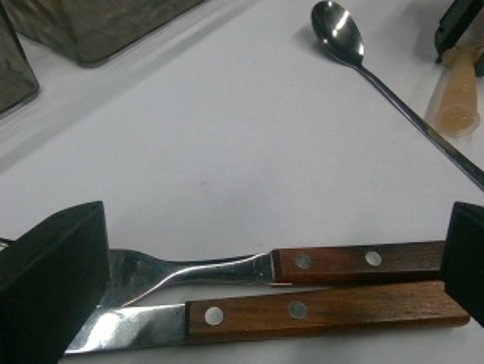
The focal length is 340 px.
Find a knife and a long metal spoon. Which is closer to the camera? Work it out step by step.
Knife: at (298, 314), depth ~ 11.3 cm
Long metal spoon: at (336, 27), depth ~ 22.1 cm
Compare the depths: 11.3 < 22.1
Closer to the camera: knife
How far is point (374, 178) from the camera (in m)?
0.166
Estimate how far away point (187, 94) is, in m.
0.194
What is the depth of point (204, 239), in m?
0.139
